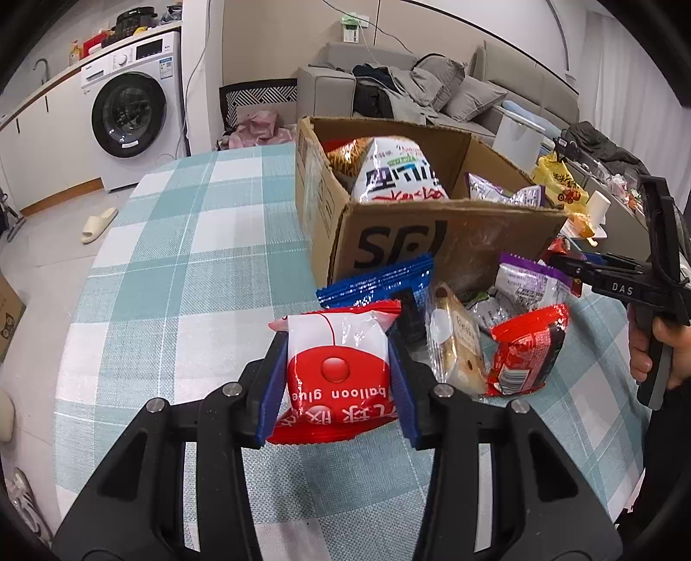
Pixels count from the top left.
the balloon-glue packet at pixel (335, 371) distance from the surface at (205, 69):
156.2 cm.
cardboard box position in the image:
(391, 242)
